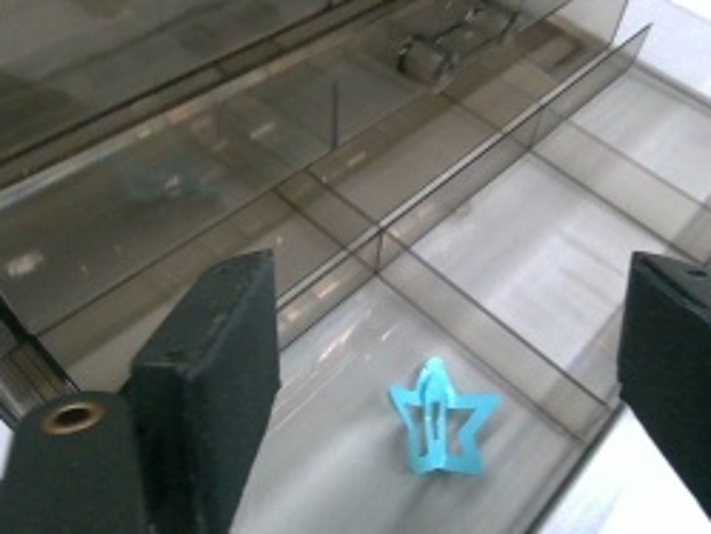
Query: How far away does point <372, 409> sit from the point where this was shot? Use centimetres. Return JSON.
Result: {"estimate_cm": 14.1}
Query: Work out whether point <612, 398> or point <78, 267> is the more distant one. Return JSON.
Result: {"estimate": "point <612, 398>"}
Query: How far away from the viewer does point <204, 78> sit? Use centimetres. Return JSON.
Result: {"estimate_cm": 10.3}
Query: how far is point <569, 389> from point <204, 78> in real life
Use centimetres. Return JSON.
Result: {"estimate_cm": 10.6}
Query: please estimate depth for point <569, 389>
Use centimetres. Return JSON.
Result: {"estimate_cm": 14.6}
